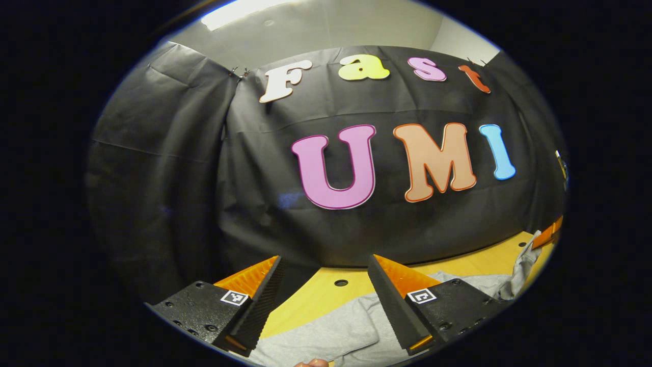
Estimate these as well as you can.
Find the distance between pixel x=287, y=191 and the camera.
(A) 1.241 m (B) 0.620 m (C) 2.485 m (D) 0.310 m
B

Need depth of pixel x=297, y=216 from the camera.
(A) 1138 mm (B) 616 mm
B

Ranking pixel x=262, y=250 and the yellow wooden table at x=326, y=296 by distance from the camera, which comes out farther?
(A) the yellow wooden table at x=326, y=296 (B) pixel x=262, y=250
B

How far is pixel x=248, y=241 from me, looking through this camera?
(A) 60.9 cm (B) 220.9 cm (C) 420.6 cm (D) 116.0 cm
A

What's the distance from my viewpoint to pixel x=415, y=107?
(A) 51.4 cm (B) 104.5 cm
A

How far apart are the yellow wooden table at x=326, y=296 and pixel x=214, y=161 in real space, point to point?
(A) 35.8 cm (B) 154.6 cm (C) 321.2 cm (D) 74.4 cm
D

